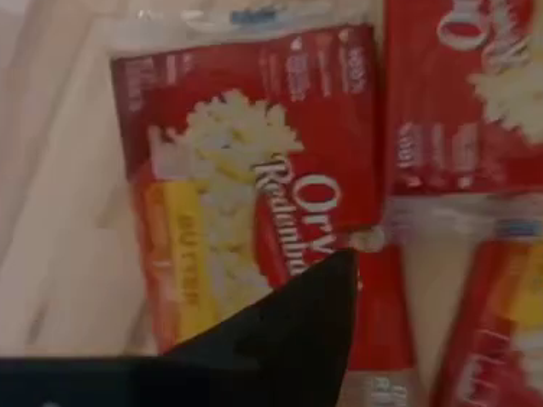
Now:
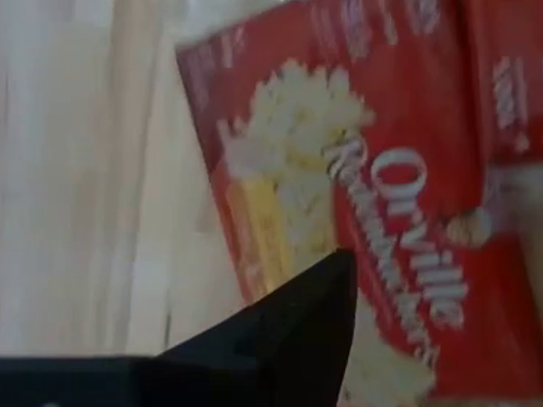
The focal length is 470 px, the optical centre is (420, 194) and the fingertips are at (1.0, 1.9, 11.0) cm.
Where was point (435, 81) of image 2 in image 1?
[355, 129]
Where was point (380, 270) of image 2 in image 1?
[290, 268]
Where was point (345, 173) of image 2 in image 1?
[270, 188]
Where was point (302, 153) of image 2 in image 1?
[233, 166]
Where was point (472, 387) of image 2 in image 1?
[355, 362]
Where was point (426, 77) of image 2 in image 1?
[349, 125]
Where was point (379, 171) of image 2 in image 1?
[300, 189]
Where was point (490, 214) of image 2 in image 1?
[384, 230]
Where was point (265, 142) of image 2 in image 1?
[197, 152]
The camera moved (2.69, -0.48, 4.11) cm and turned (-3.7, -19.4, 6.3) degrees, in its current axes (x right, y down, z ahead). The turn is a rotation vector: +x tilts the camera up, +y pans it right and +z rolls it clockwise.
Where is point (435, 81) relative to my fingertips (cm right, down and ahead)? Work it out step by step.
Same point in image 1: (355, 129)
Lens distortion: small
With the camera's turn undone = (355, 129) rotated by (3.7, 19.4, -6.3) degrees = (507, 96)
Disparity in x = 507 - 435 = 72 px
Pixels from centre = 507 - 420 = 87 px
Depth = (focal length × move right - pixels from centre × move ahead) / disparity = (470 × 2.69 - 87 × 4.11) / 72 = (1264.3 - 357.57) / 72 = 906.73 / 72 = 12.6 cm
Right of the camera = (x - centre x) × depth / focal length = (435 - 420) × 12.6 / 470 = 0.4 cm
Down from the camera = (y - centre y) × depth / focal length = (81 - 194) × 12.6 / 470 = -3.0 cm
Offset = (right, down, depth) - fingertips = (0.4, -3.0, 12.6) - (1.0, 1.9, 11.0) = (-0.6, -4.9, 1.6) cm
If I closed now, would that point be between the fingertips? no
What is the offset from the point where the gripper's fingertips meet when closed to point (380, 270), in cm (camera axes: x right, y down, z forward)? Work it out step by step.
Same point in image 1: (290, 268)
Lens distortion: small
With the camera's turn undone = (290, 268) rotated by (3.7, 19.4, -6.3) degrees = (459, 240)
Disparity in x = 459 - 380 = 79 px
Pixels from centre = 459 - 420 = 39 px
Depth = (focal length × move right - pixels from centre × move ahead) / disparity = (470 × 2.69 - 39 × 4.11) / 79 = (1264.3 - 160.29) / 79 = 1104.01 / 79 = 14.0 cm
Right of the camera = (x - centre x) × depth / focal length = (380 - 420) × 14.0 / 470 = -1.2 cm
Down from the camera = (y - centre y) × depth / focal length = (270 - 194) × 14.0 / 470 = 2.3 cm
Offset = (right, down, depth) - fingertips = (-1.2, 2.3, 14.0) - (1.0, 1.9, 11.0) = (-2.2, 0.4, 3.0) cm
If I closed now, would that point be between the fingertips? no
